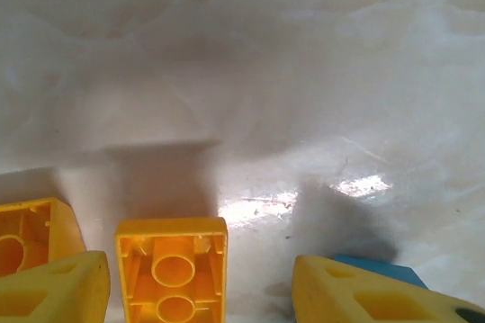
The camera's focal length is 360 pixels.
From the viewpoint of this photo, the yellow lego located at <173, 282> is 10.9 cm away.
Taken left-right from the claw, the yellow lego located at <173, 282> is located 0.9 cm left.
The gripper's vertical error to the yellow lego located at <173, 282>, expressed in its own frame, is 1.5 cm down.
